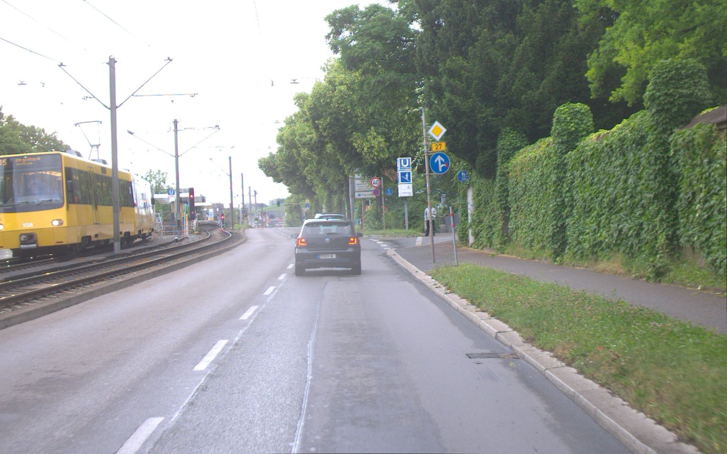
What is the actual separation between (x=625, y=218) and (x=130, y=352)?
12591 millimetres

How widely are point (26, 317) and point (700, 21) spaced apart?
18.2 meters

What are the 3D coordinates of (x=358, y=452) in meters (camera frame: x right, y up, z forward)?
(-0.02, -1.53, 8.66)

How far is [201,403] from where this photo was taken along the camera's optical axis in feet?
35.2

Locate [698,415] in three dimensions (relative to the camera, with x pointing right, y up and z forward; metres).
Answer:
(2.21, -1.26, 8.50)

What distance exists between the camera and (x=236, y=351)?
14760mm

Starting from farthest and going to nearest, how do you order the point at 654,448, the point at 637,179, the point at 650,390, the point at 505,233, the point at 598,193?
1. the point at 505,233
2. the point at 598,193
3. the point at 637,179
4. the point at 650,390
5. the point at 654,448

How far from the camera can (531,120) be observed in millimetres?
38030

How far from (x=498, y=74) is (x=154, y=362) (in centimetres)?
2626

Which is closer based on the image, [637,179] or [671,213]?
[671,213]

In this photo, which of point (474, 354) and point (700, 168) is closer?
point (474, 354)

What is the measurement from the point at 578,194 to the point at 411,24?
22.3 m

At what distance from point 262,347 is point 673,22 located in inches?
742

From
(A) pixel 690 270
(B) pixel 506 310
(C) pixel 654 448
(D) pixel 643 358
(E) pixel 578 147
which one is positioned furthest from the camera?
(E) pixel 578 147

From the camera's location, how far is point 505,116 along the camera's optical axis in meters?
38.4

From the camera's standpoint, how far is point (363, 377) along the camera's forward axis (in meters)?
12.3

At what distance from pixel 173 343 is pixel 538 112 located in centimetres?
2375

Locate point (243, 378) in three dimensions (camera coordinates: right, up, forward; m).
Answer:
(-1.13, -1.49, 12.45)

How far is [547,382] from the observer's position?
1154cm

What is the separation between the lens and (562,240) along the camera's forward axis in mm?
29803

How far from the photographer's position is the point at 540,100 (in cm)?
3745

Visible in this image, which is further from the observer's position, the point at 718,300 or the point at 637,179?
the point at 637,179

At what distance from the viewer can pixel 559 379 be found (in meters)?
11.4
